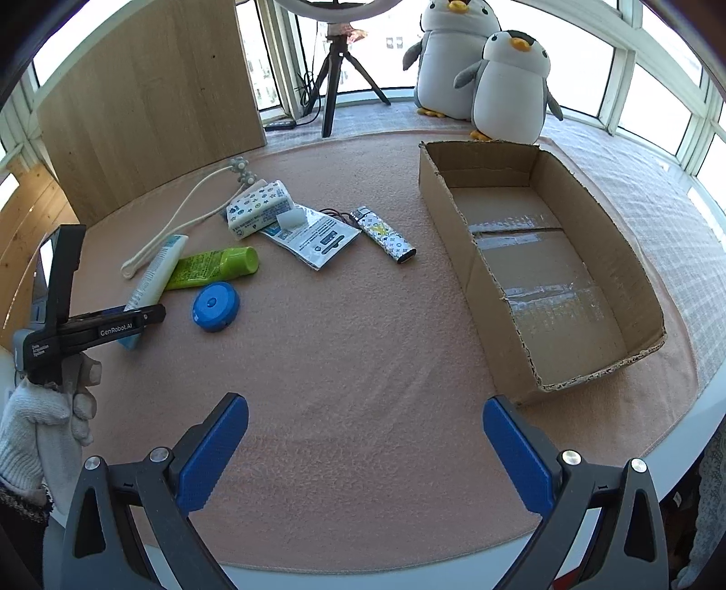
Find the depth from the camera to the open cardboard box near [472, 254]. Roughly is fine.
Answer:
About 18 cm
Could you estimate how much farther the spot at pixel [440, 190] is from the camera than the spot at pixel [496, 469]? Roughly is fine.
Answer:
About 6 cm
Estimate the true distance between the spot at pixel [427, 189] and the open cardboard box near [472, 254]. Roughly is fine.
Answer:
About 12 cm
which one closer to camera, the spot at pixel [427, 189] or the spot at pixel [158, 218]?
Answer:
The spot at pixel [427, 189]
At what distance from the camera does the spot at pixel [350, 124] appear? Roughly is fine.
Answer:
About 43 cm
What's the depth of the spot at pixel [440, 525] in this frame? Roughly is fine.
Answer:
About 15 cm
